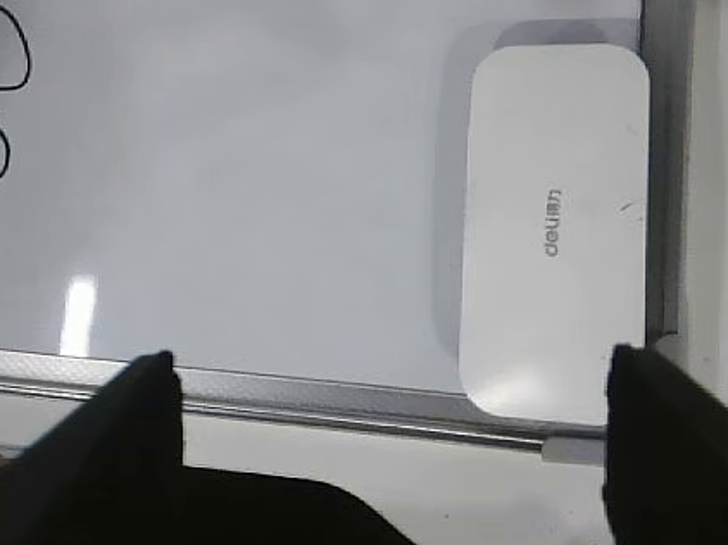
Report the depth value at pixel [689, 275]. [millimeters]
317 millimeters.

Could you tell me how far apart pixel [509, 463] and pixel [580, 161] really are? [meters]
0.121 meters.

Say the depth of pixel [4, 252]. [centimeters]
37.3 centimeters.

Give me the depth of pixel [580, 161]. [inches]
11.4 inches.

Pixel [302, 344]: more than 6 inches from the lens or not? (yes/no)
Yes.

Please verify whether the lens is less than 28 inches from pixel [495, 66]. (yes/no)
Yes.

